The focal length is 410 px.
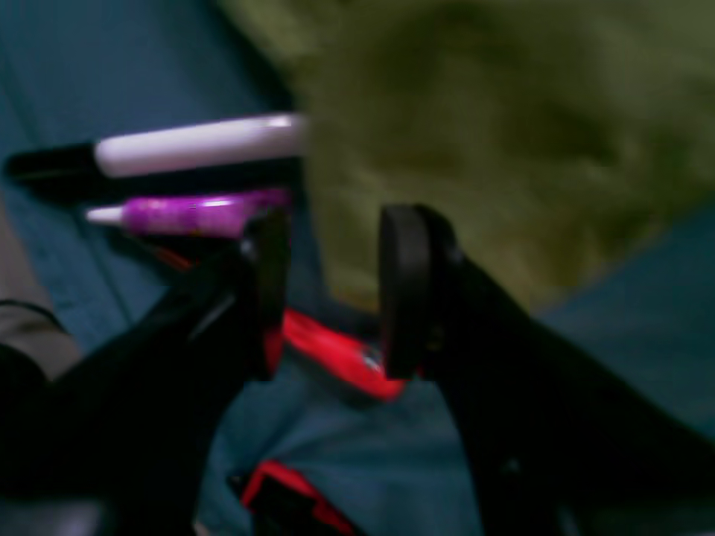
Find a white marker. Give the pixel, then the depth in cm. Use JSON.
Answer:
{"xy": [196, 146], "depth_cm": 16.5}

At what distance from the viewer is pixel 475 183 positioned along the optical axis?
0.469 feet

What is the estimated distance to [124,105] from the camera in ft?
0.58

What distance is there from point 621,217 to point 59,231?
23.4 centimetres

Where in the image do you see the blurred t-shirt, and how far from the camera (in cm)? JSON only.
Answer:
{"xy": [532, 112], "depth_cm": 13.0}

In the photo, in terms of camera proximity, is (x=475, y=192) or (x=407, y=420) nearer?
(x=475, y=192)

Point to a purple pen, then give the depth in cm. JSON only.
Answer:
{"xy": [190, 213], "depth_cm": 16.9}

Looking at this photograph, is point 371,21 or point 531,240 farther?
point 531,240

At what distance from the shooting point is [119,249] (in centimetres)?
18.3

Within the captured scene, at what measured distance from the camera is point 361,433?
194 millimetres

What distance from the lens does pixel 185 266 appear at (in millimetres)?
178

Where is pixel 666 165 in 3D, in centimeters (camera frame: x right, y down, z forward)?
(10.4, -3.4, 13.8)

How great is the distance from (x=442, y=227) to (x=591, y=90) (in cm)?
7.7

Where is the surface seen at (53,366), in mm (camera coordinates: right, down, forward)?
(-154, 50, 198)

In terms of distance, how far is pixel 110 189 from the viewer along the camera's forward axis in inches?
6.96

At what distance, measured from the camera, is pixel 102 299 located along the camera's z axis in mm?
184

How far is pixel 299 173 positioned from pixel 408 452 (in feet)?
0.46

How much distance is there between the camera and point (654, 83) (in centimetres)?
12.8

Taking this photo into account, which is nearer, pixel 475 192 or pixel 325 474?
pixel 475 192

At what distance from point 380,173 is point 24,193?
158mm
